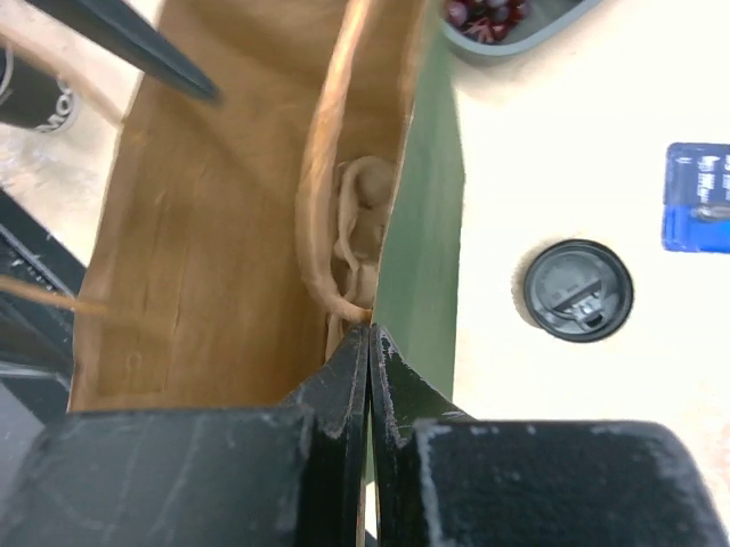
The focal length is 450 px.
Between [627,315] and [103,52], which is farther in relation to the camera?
[103,52]

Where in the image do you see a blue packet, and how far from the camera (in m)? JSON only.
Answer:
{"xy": [698, 194], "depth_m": 0.420}

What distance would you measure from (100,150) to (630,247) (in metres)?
0.542

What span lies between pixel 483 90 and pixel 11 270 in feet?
1.707

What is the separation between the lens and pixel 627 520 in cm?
2.9

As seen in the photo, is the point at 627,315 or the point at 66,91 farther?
the point at 66,91

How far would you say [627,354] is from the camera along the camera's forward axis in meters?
0.429

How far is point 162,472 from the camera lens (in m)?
0.031

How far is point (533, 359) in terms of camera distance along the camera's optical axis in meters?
0.435

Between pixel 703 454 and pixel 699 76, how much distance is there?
36.1 centimetres

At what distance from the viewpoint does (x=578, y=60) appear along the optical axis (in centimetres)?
42.9

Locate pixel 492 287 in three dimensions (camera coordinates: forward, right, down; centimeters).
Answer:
(43.7, 11.5, 0.7)

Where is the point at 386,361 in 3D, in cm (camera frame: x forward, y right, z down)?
(10.6, 0.3, 1.9)

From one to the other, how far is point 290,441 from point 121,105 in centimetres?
53.5

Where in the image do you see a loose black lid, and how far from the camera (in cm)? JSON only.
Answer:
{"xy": [576, 290], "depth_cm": 41.2}

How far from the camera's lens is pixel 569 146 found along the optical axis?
430 mm

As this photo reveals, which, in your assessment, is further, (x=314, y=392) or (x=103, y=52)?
(x=103, y=52)

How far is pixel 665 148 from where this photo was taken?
1.391ft

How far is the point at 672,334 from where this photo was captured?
0.426 m
